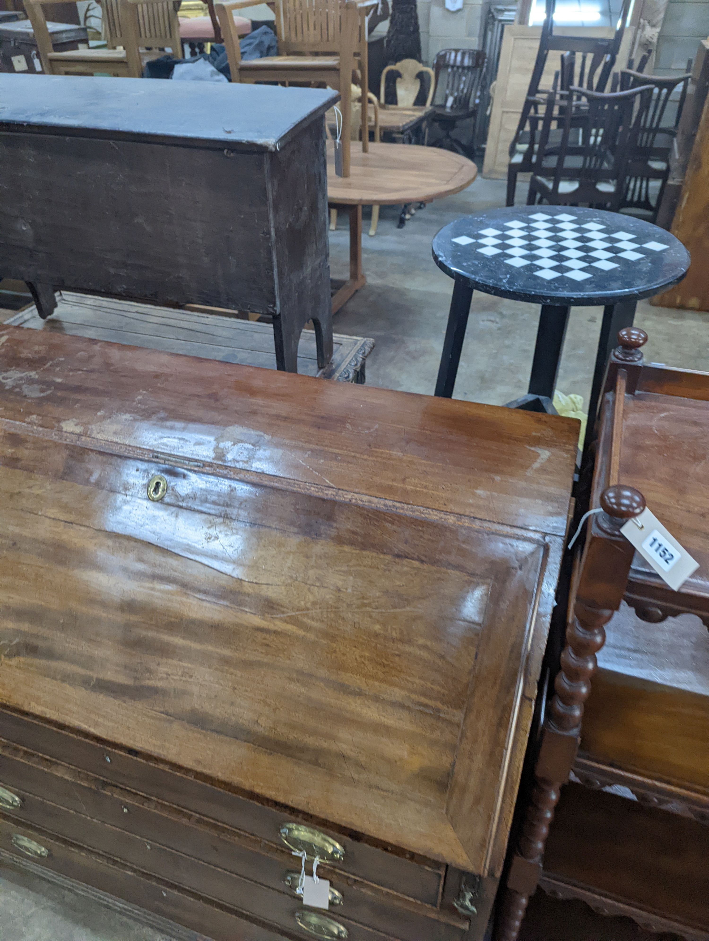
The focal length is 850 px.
Looking through the camera, the round chess-top table seen at (554, 278) is about 1.508 meters away.
The straight-line distance between the spot at pixel (266, 441) and the round chess-top table seen at (554, 278) is 0.686 meters.
The range from the camera to the spot at pixel (157, 548) is 1.027 meters.
